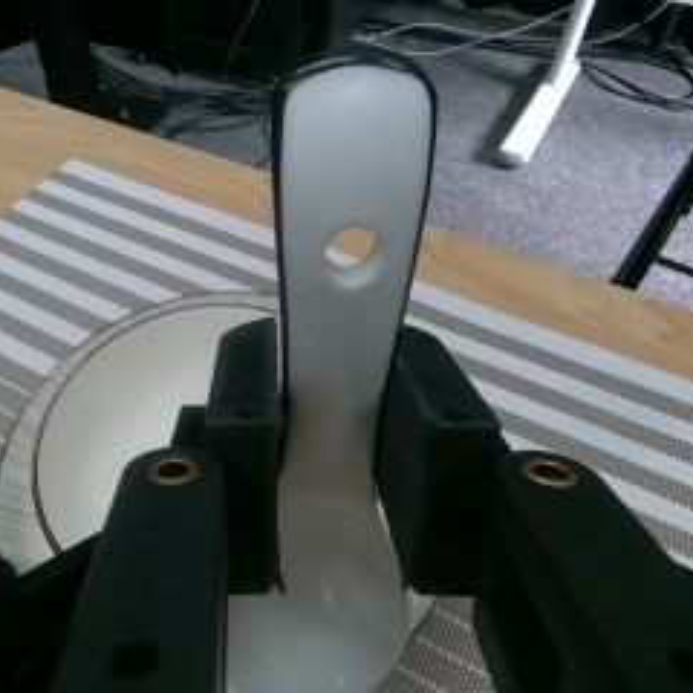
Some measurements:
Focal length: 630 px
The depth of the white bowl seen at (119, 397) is twenty-four centimetres.
